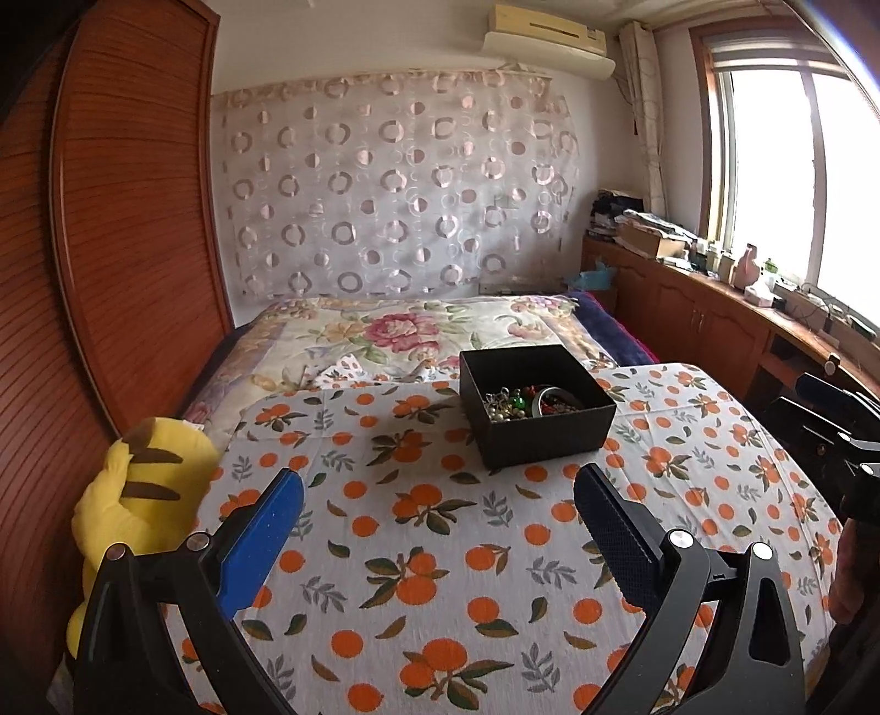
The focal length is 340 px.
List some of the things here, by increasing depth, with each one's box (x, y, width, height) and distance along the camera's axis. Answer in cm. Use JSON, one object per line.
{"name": "black box", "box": [460, 345, 156, 124], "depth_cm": 28.3}
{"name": "floral bed", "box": [185, 296, 430, 153], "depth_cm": 113.7}
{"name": "brown wooden cabinet", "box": [648, 272, 50, 90], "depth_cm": 137.0}
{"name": "cardboard box", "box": [618, 223, 70, 35], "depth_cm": 147.2}
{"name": "brown wooden cabinet", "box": [615, 265, 39, 78], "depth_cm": 164.3}
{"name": "blue plastic bag", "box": [565, 258, 52, 34], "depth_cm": 177.6}
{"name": "patterned sheer curtain", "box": [212, 71, 366, 228], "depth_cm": 179.5}

